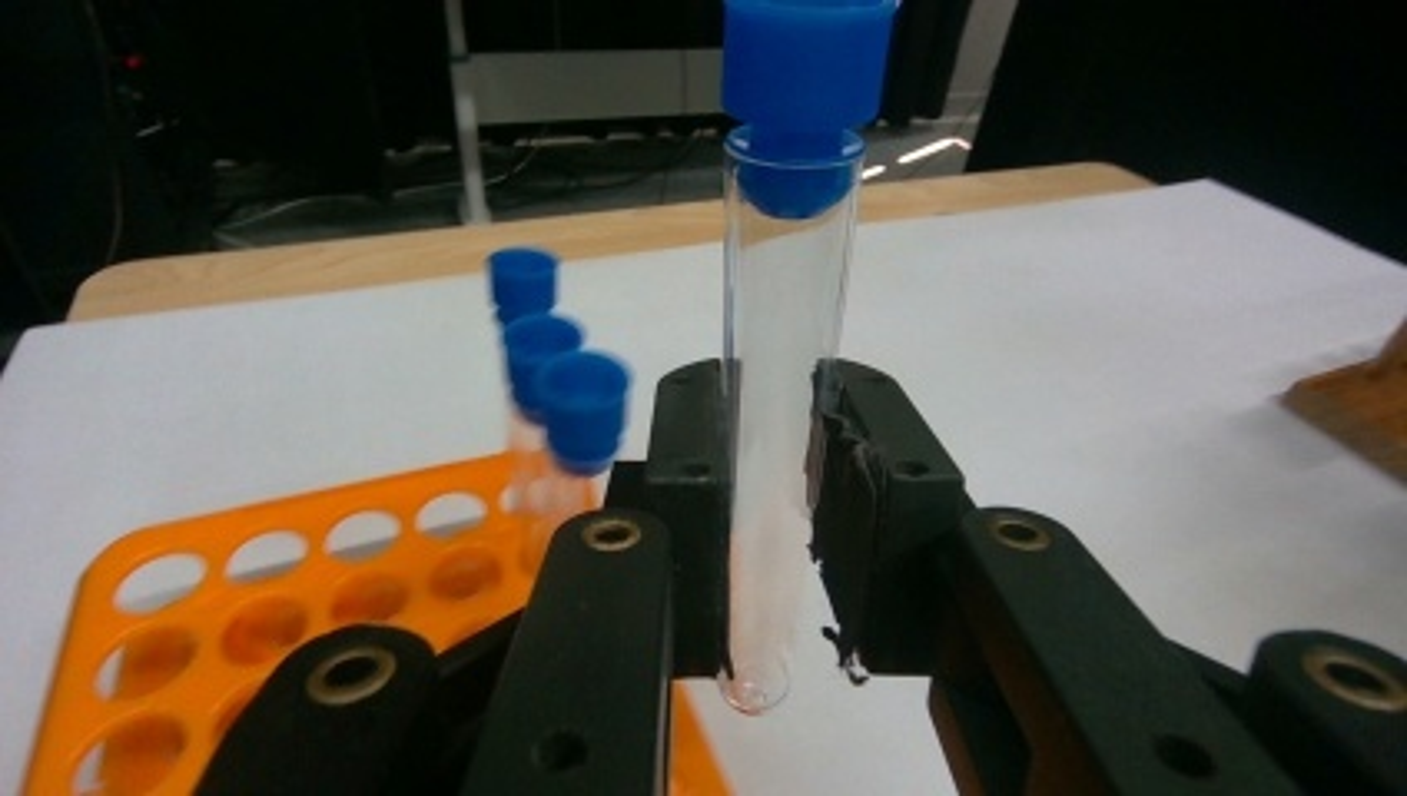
- In the photo, does the orange plastic rack at <214, 588> lie right or left of the test tube at <804, 44>? Answer in JSON.
- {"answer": "left"}
- In this wrist-camera shot, is the test tube at <804, 44> to the right or the left of the blue cap at <582, 379>? Answer in JSON.
- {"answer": "right"}
- To end up at the test tube at <804, 44>, does the blue cap at <582, 379> have to move farther from the camera or closer to it? Answer in JSON.
- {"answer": "closer"}
- To get to the blue cap at <582, 379>, what vertical direction in the photo does the orange plastic rack at <214, 588> need to move in? Answer in JSON.
- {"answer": "up"}
- Depth from the camera, the orange plastic rack at <214, 588> as reference: is the test tube at <804, 44> closer or farther? Answer in JSON.
- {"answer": "closer"}
- To get the test tube at <804, 44> onto the blue cap at <582, 379>, is the required image direction down or up? Answer in JSON.
- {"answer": "down"}
- Is the blue cap at <582, 379> skinnier than 1 in? Answer in JSON.
- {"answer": true}
